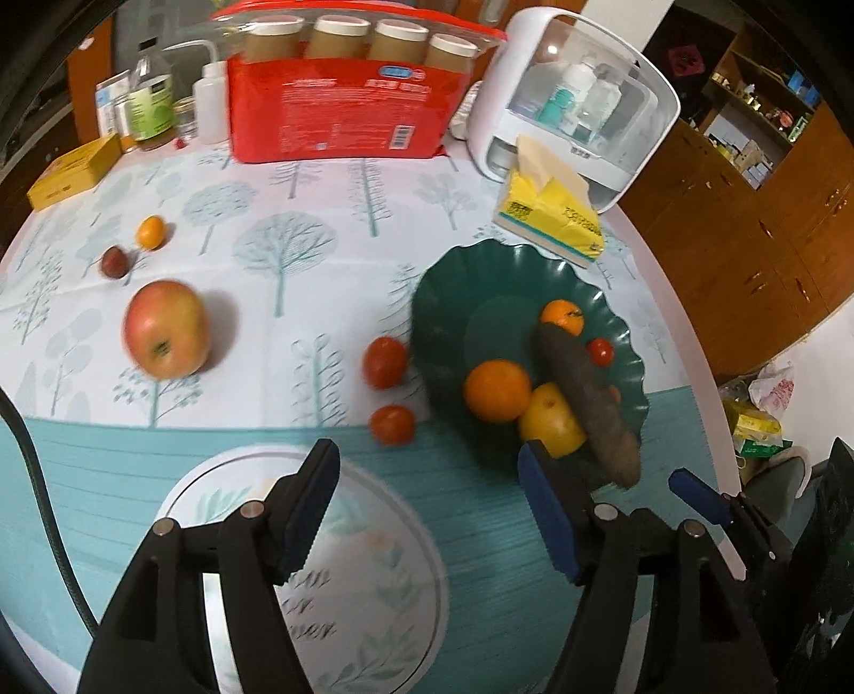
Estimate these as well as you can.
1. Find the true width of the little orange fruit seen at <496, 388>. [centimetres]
5 centimetres.
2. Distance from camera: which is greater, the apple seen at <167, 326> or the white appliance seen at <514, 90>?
The white appliance.
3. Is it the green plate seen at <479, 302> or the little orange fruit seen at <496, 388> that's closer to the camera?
The little orange fruit.
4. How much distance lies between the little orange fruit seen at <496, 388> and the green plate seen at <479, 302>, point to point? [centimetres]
11 centimetres.
